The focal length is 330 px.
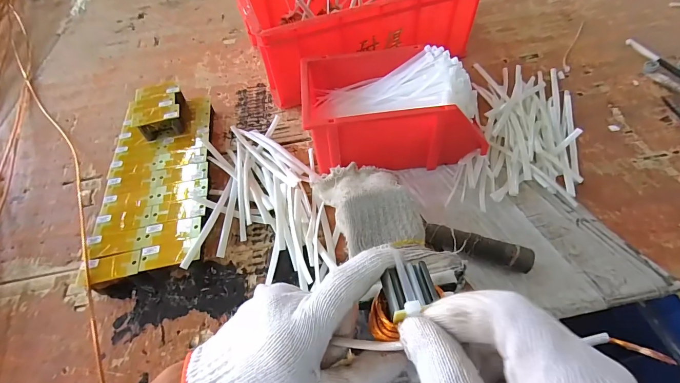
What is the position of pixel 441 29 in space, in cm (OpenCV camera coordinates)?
(18.8, -29.8, 61.7)

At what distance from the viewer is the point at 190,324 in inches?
15.28

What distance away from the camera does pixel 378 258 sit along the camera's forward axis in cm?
21.6

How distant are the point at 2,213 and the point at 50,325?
0.729 feet

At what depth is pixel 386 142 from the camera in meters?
0.452

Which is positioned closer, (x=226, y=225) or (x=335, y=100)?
(x=226, y=225)

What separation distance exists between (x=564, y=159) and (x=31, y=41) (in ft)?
3.828

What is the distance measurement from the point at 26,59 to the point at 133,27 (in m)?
0.237

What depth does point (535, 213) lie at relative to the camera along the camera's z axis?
0.444 m

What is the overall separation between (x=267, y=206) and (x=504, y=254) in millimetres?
299

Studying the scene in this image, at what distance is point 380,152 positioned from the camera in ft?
1.517

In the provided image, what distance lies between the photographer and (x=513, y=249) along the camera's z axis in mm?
385

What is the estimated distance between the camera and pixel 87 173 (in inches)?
21.20

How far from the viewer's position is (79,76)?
71.1 centimetres

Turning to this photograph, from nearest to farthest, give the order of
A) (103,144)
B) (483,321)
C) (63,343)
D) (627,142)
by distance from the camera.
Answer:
(483,321) < (63,343) < (627,142) < (103,144)

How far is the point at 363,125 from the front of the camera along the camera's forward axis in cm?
42.4

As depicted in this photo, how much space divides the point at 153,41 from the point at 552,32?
0.902 m

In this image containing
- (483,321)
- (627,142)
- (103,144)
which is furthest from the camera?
(103,144)

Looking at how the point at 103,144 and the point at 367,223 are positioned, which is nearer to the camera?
the point at 367,223

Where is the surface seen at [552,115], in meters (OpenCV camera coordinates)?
(0.344, -0.123, 0.543)

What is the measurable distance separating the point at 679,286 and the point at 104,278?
654 mm

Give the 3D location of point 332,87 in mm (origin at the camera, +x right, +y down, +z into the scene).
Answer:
(-12, -164, 531)

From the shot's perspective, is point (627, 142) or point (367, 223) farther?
point (627, 142)
